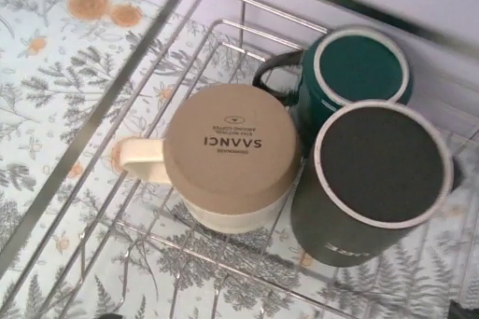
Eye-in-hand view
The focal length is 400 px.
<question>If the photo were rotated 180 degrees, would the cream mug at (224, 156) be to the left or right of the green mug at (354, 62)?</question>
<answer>right</answer>
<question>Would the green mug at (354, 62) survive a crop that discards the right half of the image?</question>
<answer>no</answer>
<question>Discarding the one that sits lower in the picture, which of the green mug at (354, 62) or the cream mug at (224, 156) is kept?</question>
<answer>the green mug</answer>
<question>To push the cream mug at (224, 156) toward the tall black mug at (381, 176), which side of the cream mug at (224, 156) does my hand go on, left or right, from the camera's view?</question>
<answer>left</answer>
